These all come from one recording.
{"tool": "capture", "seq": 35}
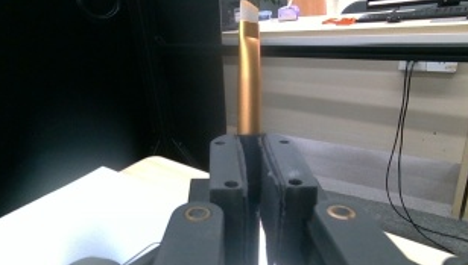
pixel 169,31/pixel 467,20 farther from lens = Pixel 169,31
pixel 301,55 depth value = 1.0 m
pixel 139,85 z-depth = 1.6 m
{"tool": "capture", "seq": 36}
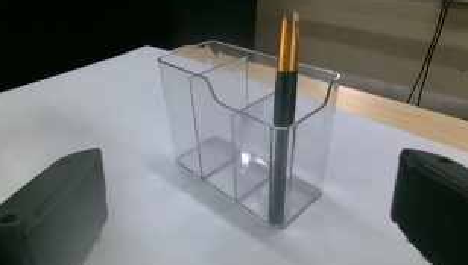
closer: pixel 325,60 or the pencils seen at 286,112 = The pencils seen at 286,112
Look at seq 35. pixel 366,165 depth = 1.5 m
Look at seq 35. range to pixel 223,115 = 1.4 m
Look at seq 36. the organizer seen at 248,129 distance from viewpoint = 0.2 m
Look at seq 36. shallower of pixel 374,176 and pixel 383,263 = Pixel 383,263
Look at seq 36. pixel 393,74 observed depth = 1.4 m
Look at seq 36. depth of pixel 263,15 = 1.7 m
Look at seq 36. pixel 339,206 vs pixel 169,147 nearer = Pixel 339,206
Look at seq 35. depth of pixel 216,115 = 1.4 m
